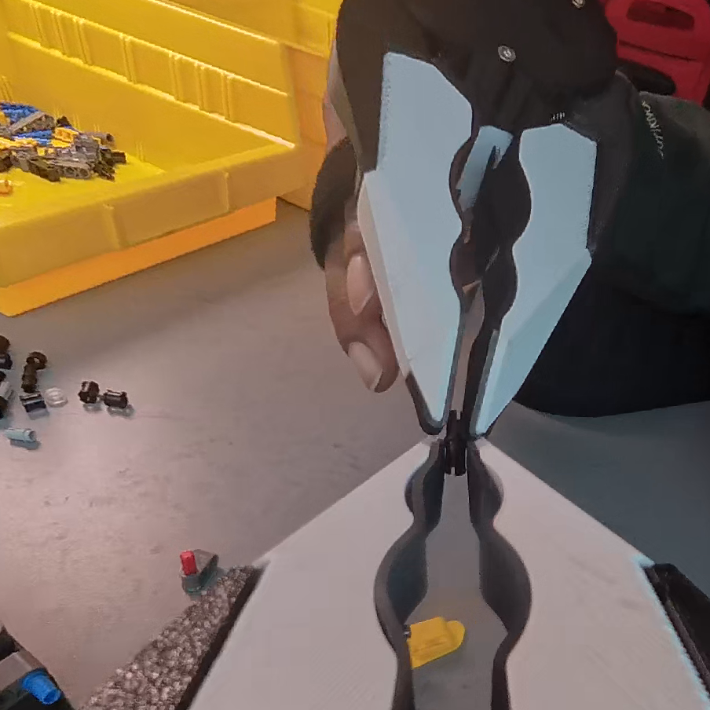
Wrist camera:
> What distance separates the yellow bin at 39,150 from the desk at 170,476?
(A) 13.7 inches
(B) 7.5 inches
A
> How much larger is the depth of the yellow bin at 39,150 than that of the desk at 170,476?
(A) 10.4 inches
(B) 49.8 inches
(C) 22.8 inches
(D) 108.9 inches
A
> How far would I have to move to get from the point at 658,638 to the point at 707,48 in a straight line?
(A) 11.4 inches
(B) 23.7 inches
(C) 49.2 inches
(D) 101.9 inches
C
> distance from camera to the point at 707,48?
(A) 21.5 inches
(B) 42.4 inches
B
